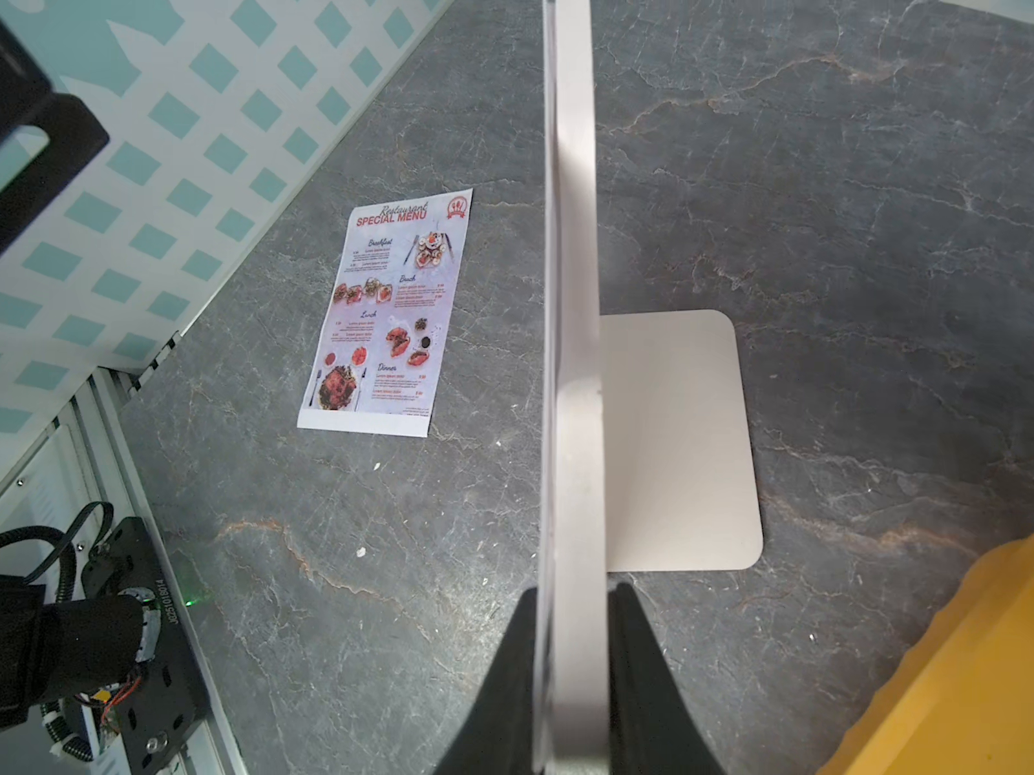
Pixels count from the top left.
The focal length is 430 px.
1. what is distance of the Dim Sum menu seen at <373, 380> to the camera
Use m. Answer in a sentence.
The Dim Sum menu seen at <373, 380> appears at a camera distance of 0.371 m.
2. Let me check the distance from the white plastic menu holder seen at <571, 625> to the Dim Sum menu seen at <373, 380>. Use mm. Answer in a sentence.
The direct distance between the white plastic menu holder seen at <571, 625> and the Dim Sum menu seen at <373, 380> works out to 352 mm.
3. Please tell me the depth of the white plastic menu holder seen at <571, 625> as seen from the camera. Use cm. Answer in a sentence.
The camera is separated from the white plastic menu holder seen at <571, 625> by 6.5 cm.
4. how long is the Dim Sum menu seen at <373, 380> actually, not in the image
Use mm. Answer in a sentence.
The estimate for the length of the Dim Sum menu seen at <373, 380> is 207 mm.
